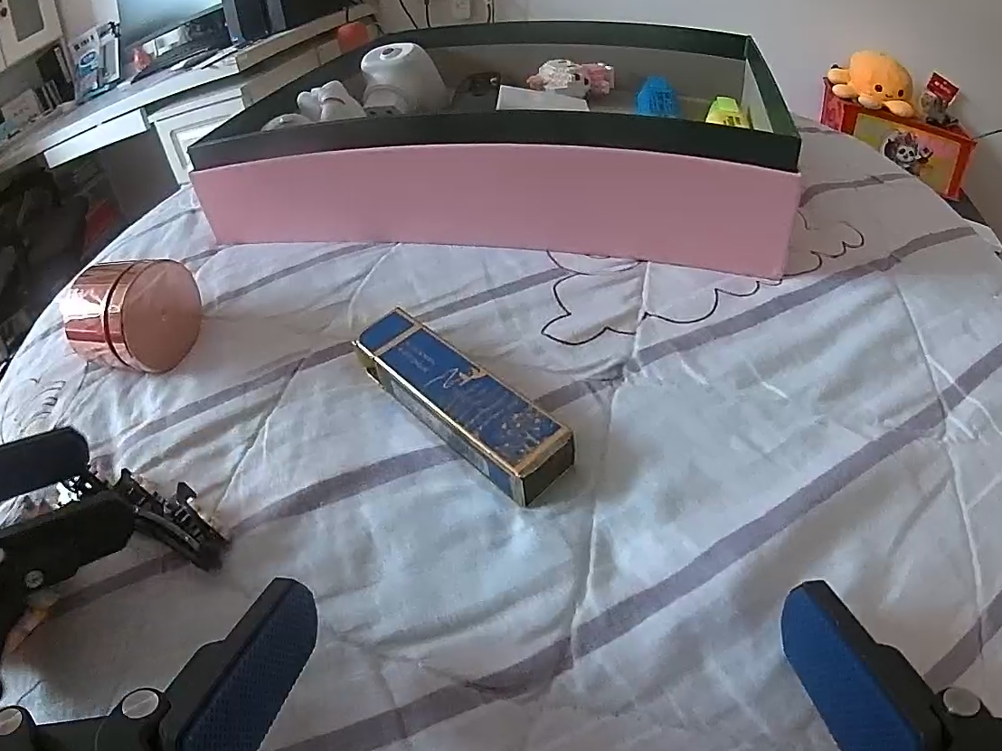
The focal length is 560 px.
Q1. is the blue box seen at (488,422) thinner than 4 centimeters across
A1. Yes.

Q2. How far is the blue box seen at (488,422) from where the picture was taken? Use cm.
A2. The blue box seen at (488,422) sits about 13.9 centimeters away.

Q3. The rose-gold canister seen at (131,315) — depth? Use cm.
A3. Around 15.7 centimeters.

